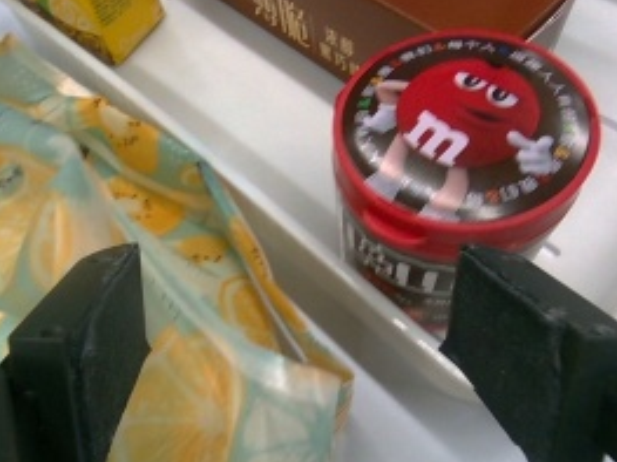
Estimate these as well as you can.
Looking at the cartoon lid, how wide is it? 6.0cm
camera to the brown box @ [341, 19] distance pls 20.0cm
